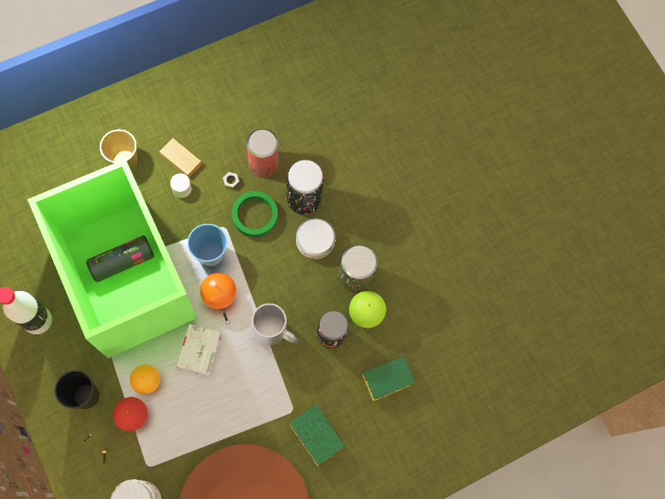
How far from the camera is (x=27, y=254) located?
6.132 ft

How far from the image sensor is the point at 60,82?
6.185ft

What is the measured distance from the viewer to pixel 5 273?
1.855 meters

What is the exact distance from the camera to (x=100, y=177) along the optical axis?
5.595 ft

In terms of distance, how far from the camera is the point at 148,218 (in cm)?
167.8

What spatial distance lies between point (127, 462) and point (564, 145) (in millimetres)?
1189

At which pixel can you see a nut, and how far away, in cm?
[228, 177], 193.5 cm

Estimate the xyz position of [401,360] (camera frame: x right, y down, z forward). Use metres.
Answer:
(0.143, 0.231, 1.821)

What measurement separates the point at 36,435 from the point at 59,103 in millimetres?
730

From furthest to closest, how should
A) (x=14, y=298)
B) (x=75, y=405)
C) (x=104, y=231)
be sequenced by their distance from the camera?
(x=104, y=231)
(x=75, y=405)
(x=14, y=298)

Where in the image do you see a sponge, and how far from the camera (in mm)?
(317, 435), 1767 mm

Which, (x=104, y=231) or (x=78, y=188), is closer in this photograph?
(x=78, y=188)

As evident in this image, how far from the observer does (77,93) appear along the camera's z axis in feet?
6.424

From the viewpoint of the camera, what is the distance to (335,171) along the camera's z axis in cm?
196.4

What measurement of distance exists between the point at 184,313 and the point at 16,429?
847 millimetres

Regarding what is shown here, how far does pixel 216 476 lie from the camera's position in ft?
5.759

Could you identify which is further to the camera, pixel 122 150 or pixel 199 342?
pixel 122 150

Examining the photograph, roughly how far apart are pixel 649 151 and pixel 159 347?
1.196m

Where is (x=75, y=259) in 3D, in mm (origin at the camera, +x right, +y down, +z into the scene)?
(-551, 20, 1869)
